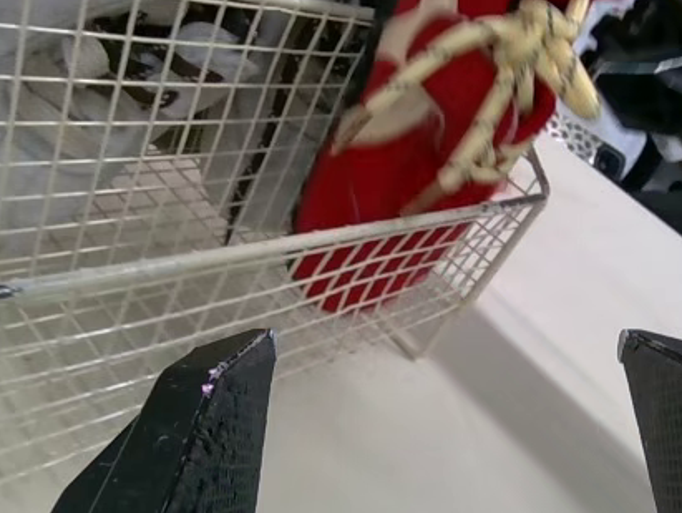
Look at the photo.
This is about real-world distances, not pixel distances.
Straight-line distance, the spot at <420, 29> to the spot at <510, 512>: 20.1 cm.
The direct distance between the spot at <418, 296> and the spot at <360, 332> works out to 4.5 cm.
Given the spot at <418, 296> and the spot at <95, 166>, the farther one from the lens is the spot at <418, 296>.
